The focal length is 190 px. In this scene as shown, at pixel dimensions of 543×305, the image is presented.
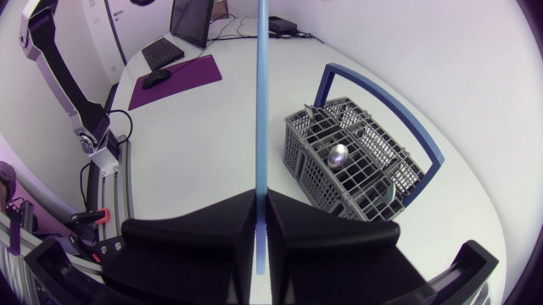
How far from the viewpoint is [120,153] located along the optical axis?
370mm

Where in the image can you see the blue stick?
(260, 119)

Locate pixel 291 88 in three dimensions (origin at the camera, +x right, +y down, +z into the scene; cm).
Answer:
(8.4, -16.6, 57.0)

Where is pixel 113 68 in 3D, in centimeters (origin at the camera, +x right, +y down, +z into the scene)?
(-225.5, -112.0, 207.7)

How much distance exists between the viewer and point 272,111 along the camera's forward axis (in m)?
0.501

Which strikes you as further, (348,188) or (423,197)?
(423,197)

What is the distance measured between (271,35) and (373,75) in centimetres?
55.0

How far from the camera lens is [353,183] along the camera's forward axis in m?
0.233

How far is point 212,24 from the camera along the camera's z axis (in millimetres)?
1157

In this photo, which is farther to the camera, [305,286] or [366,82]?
[366,82]

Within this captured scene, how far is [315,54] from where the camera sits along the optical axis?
0.746 meters

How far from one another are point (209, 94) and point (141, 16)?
2530 millimetres

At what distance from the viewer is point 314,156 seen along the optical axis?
25.9cm

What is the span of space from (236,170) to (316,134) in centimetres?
18.3

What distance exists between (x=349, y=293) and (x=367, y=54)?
2.763 ft

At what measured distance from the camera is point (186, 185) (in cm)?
36.4

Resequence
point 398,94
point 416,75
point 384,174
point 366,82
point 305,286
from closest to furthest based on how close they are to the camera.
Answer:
point 305,286 < point 366,82 < point 384,174 < point 416,75 < point 398,94

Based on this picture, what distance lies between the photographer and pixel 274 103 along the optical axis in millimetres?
522
